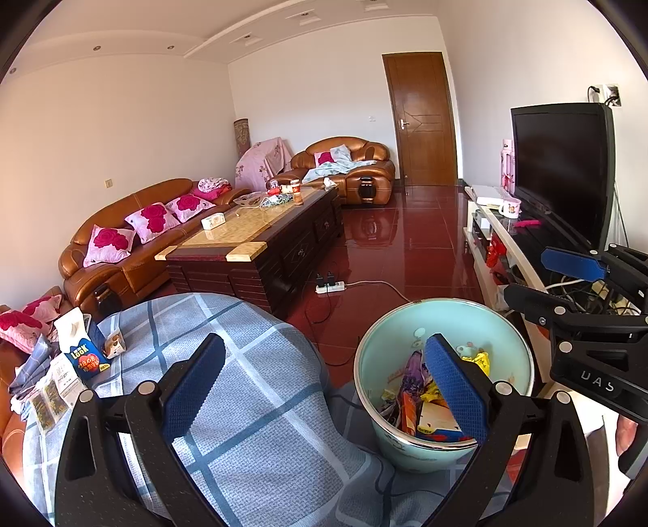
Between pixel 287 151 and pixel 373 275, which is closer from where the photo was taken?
pixel 373 275

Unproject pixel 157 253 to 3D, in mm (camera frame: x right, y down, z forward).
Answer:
(-1302, -104, 1632)

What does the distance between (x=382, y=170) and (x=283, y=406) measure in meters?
2.60

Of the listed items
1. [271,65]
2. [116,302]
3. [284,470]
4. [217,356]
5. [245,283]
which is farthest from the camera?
[271,65]

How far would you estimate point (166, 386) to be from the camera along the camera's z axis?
0.211 ft

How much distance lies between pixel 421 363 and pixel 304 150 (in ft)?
12.37

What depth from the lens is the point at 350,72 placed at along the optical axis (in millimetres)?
2795

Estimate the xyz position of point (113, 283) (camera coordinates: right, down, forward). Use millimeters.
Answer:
(-1501, 121, 1304)

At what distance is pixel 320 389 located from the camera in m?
0.23

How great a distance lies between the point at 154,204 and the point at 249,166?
1610 mm

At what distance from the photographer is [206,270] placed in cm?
114.6

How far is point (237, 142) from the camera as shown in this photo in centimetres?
367.3

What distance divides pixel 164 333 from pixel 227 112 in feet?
14.07

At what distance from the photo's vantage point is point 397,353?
1.115ft

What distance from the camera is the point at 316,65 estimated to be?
2.85m

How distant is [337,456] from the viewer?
0.16 m

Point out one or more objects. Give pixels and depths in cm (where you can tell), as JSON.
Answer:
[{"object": "plaid cloth", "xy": [251, 385], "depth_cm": 23.3}, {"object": "bin", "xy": [446, 324], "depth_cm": 32.8}, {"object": "power strip", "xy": [329, 289], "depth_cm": 140.2}, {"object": "dark coffee table", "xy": [259, 243], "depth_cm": 106.5}, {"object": "white carton", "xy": [72, 327]}, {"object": "TV", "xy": [563, 170]}]

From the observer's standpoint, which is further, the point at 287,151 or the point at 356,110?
the point at 287,151
